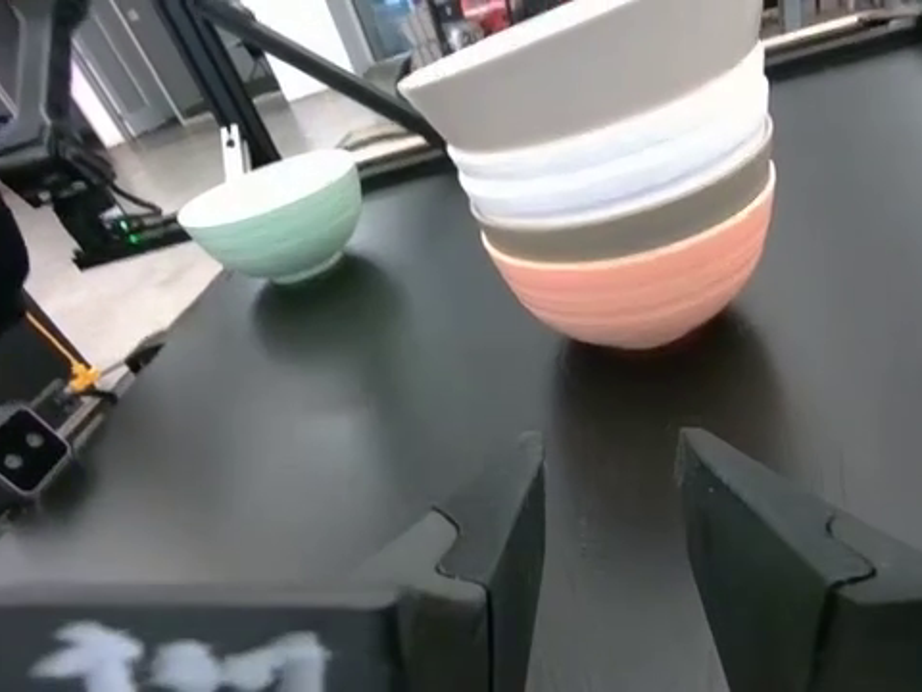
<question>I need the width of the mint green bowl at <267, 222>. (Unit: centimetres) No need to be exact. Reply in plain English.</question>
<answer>The estimated width of the mint green bowl at <267, 222> is 13cm.</answer>
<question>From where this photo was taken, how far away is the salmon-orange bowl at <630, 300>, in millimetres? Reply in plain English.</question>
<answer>The range from the camera to the salmon-orange bowl at <630, 300> is 273mm.</answer>
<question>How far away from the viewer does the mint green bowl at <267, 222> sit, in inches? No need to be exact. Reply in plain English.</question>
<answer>Relative to the camera, the mint green bowl at <267, 222> sits at a depth of 18in.</answer>
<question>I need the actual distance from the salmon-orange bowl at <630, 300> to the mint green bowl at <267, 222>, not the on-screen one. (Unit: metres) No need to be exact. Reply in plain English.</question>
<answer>A straight line from the salmon-orange bowl at <630, 300> to the mint green bowl at <267, 222> would be 0.32m long.</answer>
